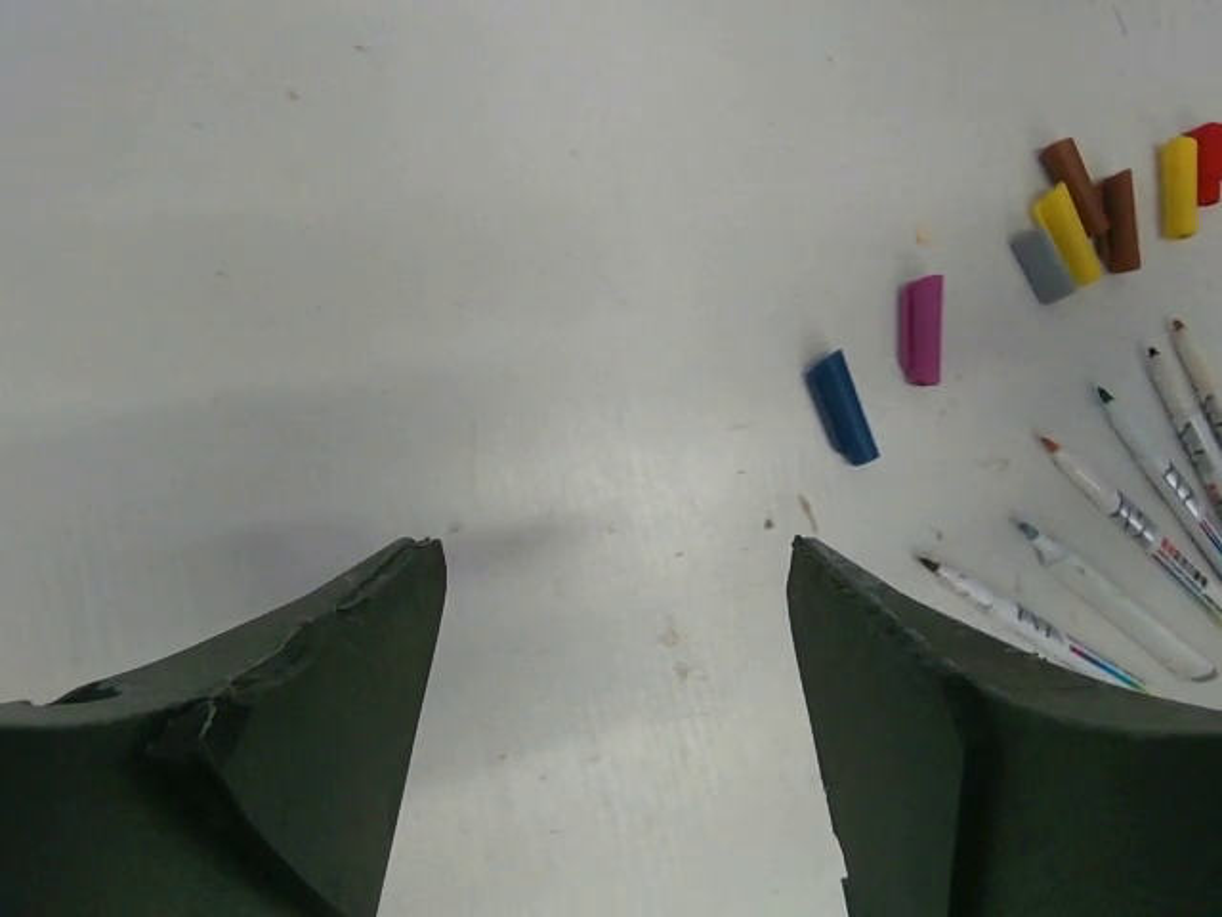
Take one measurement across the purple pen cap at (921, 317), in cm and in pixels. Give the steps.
True span ≈ 4.0 cm
Opposite edges: (921, 279), (921, 384)
Apparent span = 384 - 279 = 105 px
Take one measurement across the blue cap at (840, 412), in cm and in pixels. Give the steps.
True span ≈ 4.1 cm
Opposite edges: (821, 358), (859, 464)
Apparent span = √((859 - 821)² + (464 - 358)²) = 113 px
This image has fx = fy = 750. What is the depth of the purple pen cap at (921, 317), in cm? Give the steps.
Depth = focal length × true span / apparent span = 750 × 4.0 / 105 = 28.6 cm
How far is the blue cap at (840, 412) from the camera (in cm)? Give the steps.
Depth = focal length × true span / apparent span = 750 × 4.1 / 113 = 27.2 cm
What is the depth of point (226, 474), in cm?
22.3
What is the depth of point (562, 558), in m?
0.25
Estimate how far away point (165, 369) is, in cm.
22.0
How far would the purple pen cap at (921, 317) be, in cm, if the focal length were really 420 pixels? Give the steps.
Depth = focal length × true span / apparent span = 420 × 4.0 / 105 = 16.0 cm
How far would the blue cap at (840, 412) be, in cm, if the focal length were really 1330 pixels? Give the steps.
Depth = focal length × true span / apparent span = 1330 × 4.1 / 113 = 48.3 cm
